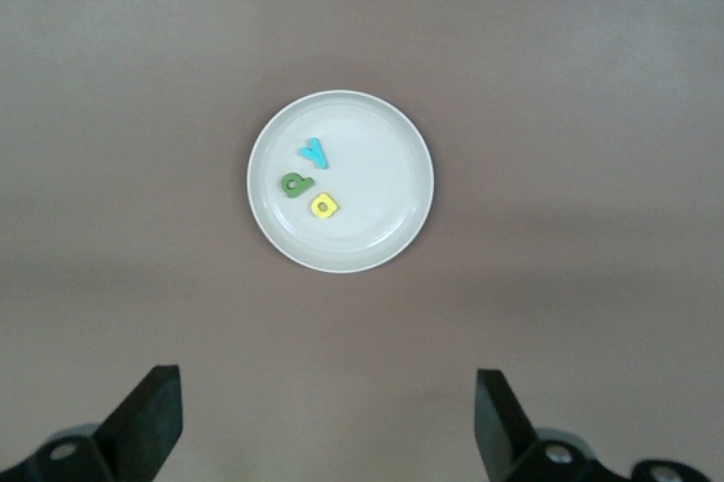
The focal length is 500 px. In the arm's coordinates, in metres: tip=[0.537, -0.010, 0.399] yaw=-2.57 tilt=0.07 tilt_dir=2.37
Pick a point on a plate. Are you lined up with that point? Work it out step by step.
Plate: pixel (341, 175)
Where the gripper would land: (346, 185)
Offset right in the picture ≈ -0.006 m
Offset up in the picture ≈ 0.011 m
Picture right, in the arm's axes = (cos(yaw), sin(yaw)) = (cos(-2.57), sin(-2.57)) = (-0.841, -0.541)
Picture up, in the arm's axes = (-sin(yaw), cos(yaw)) = (0.541, -0.841)
Move = offset right · picture right + offset up · picture up = -0.006 · (-0.841, -0.541) + 0.011 · (0.541, -0.841) = (0.011, -0.006) m
Goal = tip + move = (0.537, -0.010) + (0.011, -0.006) = (0.548, -0.016) m
Length of the move = √(0.011² + (-0.006)²) = 0.013 m
Lined up (within 0.02 m)? 0.013 < 0.02, so yes
